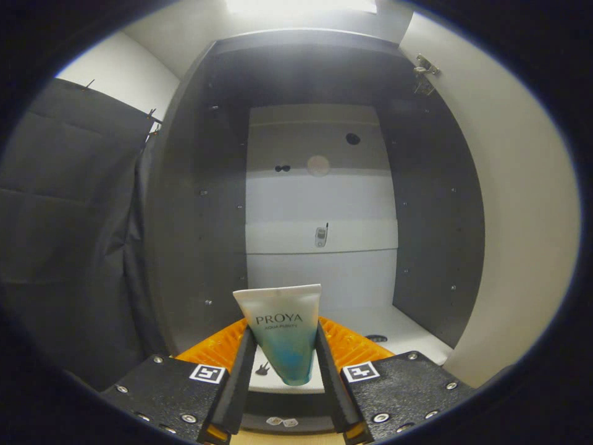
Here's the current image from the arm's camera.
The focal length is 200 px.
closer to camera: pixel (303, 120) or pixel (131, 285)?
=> pixel (303, 120)
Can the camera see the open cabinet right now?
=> yep
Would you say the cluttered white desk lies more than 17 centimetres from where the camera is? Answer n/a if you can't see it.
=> n/a
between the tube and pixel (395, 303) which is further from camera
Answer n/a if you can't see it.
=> pixel (395, 303)
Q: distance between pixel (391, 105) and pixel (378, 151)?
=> 14.6 centimetres
